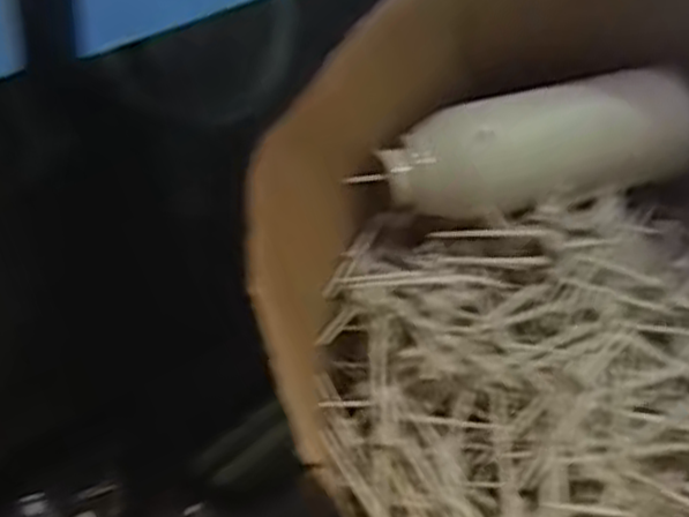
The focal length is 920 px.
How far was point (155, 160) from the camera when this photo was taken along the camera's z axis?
95.8 cm

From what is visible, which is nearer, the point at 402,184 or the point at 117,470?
the point at 402,184

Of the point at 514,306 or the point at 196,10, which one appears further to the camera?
the point at 514,306

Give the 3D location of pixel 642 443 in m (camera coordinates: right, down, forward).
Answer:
(0.280, 0.174, 0.857)

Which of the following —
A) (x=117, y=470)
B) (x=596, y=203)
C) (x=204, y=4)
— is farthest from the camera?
(x=117, y=470)

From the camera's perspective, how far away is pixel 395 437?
93.3 cm

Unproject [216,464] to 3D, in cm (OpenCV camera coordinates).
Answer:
(-17.8, 28.6, 128.3)

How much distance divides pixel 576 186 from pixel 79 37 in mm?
661

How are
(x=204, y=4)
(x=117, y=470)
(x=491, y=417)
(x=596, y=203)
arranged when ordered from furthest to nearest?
(x=117, y=470) → (x=596, y=203) → (x=491, y=417) → (x=204, y=4)

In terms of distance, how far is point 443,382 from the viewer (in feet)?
3.22

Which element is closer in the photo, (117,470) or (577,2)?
(577,2)

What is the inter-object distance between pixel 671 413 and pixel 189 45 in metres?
0.56

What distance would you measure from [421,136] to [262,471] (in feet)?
1.79

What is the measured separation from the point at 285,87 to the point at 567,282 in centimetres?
35.4

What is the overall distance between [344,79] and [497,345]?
32.2cm

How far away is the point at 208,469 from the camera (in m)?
1.27

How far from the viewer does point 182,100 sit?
0.88 meters

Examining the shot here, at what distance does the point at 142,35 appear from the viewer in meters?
0.56

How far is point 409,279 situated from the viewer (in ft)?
3.35

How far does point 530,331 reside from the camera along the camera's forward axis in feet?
3.25

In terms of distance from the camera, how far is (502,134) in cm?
98.2

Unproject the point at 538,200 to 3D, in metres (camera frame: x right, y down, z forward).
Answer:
(0.216, -0.065, 1.018)

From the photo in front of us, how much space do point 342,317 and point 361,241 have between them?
0.346ft
